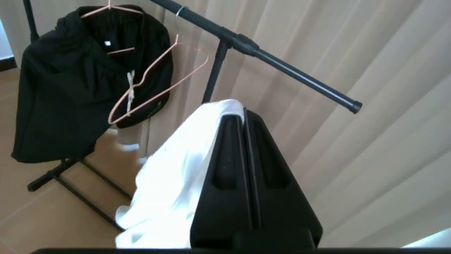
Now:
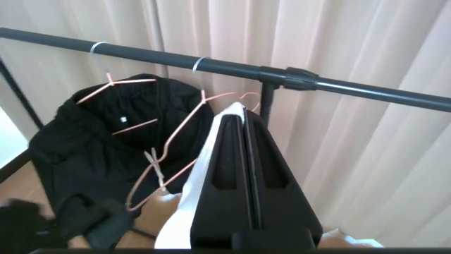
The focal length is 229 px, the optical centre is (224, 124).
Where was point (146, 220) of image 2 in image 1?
[101, 158]
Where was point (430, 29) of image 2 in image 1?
[374, 58]
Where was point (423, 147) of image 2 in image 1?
[347, 159]
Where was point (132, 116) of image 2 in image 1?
[114, 42]
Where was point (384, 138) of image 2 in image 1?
[321, 142]
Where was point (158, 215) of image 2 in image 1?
[114, 158]
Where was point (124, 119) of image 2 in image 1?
[108, 43]
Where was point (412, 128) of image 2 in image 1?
[344, 140]
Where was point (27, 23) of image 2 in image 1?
out of view
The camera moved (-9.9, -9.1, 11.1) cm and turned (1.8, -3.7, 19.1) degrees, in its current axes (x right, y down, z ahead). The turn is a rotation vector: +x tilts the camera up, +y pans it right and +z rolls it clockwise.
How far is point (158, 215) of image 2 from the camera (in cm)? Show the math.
In image 1: (114, 158)
Lens distortion: small
With the camera's turn undone = (114, 158) rotated by (-1.8, 3.7, -19.1) degrees = (149, 195)
Shift in y = 195 - 215 = -20 px
Pixels from centre = 195 - 124 = 71 px
Depth = (focal length * move down - pixels from centre * move ahead) / shift = (229 * (-9.1) - 71 * 11.1) / (-20) = (-2083.9 - 788.1) / (-20) = -2872 / (-20) = 143.6 cm
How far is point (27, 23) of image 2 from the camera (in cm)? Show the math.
In image 1: out of view, so can't triangulate
Depth ~ 96.1 cm
